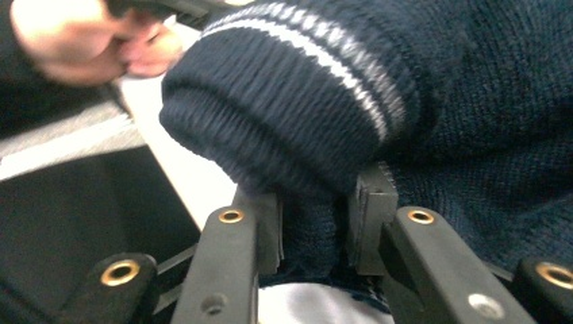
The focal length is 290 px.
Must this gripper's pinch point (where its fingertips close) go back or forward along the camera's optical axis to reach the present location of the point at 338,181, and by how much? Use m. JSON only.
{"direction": "back", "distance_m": 0.027}

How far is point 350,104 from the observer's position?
0.089 meters

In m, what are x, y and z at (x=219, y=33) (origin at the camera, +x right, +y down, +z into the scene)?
(-0.021, -0.041, 0.094)

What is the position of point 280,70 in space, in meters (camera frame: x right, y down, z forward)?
(-0.002, -0.027, 0.086)

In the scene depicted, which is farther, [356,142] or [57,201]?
[57,201]

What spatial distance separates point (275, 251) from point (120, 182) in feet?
0.981

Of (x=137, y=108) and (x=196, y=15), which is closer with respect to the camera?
(x=196, y=15)

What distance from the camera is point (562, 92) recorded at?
11.6cm

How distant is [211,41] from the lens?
0.094 m

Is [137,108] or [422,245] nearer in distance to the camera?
[422,245]

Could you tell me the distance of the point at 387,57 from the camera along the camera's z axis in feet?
0.293

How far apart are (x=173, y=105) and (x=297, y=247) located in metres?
0.061

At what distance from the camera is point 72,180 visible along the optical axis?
310 millimetres

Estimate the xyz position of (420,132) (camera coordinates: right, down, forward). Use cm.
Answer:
(5.4, -1.2, 11.7)

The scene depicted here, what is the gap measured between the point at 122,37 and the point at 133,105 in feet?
0.175

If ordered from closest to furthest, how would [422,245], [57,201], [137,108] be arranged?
[422,245] → [137,108] → [57,201]

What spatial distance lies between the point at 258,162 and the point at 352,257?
0.039 m

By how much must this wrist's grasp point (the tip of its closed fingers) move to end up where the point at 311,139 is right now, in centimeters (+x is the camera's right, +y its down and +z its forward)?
(-0.1, -1.3, -2.3)

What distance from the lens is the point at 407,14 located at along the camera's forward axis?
93 mm

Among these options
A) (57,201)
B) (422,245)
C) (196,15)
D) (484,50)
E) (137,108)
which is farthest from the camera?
(57,201)

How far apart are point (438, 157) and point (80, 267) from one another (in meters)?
0.292

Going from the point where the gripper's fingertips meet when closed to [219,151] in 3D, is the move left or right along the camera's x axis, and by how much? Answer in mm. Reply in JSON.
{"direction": "left", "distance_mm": 30}

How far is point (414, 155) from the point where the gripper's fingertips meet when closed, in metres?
0.052

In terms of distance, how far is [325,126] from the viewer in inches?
3.54

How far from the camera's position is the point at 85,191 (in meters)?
0.304

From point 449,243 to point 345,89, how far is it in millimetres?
49

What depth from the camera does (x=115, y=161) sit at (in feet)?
1.121
